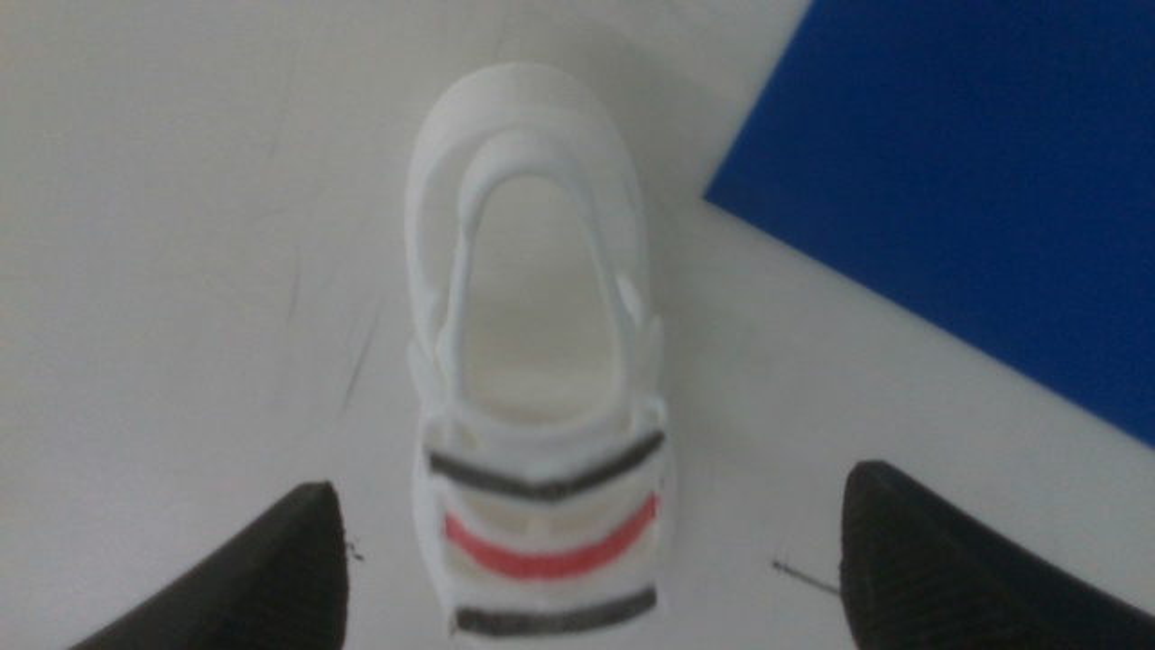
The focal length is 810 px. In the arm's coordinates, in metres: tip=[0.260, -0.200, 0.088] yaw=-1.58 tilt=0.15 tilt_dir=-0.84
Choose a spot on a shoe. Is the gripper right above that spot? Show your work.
Shoe: at (544, 468)
Spot straight below the gripper: (571, 386)
Error right in the picture ≈ -0.008 m
Error up in the picture ≈ -0.011 m
Picture right, in the arm's axes = (cos(yaw), sin(yaw)) = (cos(-1.58), sin(-1.58)) = (-0.009, -1.000)
Picture up, in the arm's axes = (-sin(yaw), cos(yaw)) = (1.000, -0.009)
Move = error right × picture right + error up × picture up = -0.008 × (-0.009, -1.000) + (-0.011) × (1.000, -0.009) = (-0.011, 0.008) m
New position = tip + move = (0.260, -0.200) + (-0.011, 0.008) = (0.249, -0.192) m
Length of the move = √((-0.011)² + 0.008²) = 0.014 m
Lined up (within 0.02 m)? 0.014 < 0.02, so yes
